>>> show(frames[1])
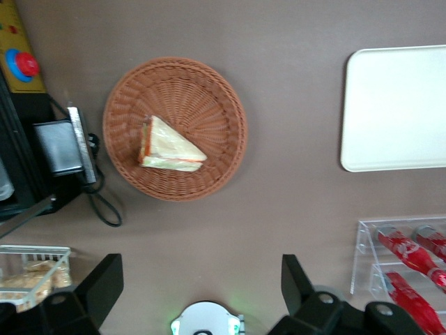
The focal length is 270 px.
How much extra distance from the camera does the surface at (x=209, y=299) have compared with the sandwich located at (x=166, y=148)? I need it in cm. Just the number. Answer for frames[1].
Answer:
22.9
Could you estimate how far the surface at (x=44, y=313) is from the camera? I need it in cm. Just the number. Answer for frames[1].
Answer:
9.7
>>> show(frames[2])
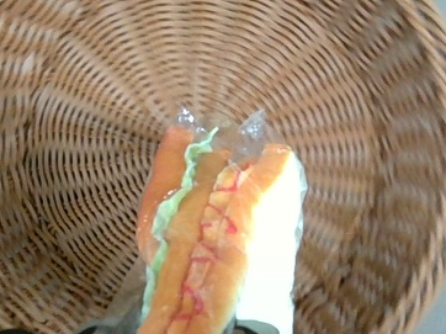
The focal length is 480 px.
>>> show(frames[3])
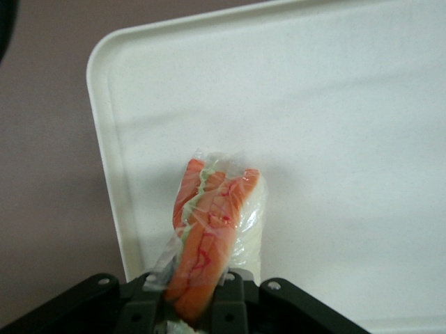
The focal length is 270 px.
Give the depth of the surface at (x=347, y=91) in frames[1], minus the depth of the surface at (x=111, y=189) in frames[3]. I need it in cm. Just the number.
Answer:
36.8
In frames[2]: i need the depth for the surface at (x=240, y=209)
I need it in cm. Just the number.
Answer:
15.5
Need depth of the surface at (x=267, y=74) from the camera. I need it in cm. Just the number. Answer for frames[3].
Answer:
19.8
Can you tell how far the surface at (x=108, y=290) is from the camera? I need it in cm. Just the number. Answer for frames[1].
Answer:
12.9
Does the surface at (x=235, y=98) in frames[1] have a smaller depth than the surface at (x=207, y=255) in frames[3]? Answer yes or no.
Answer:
no
